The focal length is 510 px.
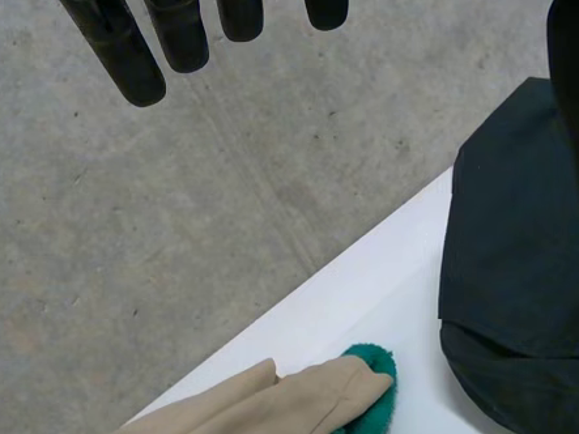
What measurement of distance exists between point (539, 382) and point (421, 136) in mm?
530

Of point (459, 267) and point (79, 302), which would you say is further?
point (79, 302)

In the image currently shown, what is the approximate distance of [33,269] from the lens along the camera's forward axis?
0.567 m

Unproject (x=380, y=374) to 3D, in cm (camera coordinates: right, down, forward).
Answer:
(6.8, 11.6, 37.2)

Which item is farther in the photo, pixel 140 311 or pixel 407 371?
pixel 140 311

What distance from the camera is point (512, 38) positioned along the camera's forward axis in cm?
81.0

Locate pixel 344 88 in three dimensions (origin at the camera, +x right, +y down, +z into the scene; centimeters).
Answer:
(7.5, -17.5, 69.5)

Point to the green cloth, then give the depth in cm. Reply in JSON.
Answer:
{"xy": [371, 421], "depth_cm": 34.5}

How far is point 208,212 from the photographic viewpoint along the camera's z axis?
63.6 cm

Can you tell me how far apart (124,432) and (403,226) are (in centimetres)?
41.7

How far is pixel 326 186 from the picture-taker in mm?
694

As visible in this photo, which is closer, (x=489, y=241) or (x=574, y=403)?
(x=574, y=403)

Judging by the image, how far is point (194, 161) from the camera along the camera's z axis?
624mm

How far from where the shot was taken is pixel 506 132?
1.180ft

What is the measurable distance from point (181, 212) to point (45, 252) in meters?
0.148

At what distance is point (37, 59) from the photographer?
0.554 m

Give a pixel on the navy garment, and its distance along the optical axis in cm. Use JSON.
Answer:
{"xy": [535, 333], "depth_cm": 28.4}

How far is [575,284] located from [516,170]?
9.0 centimetres

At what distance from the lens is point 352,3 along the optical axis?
68.9 cm
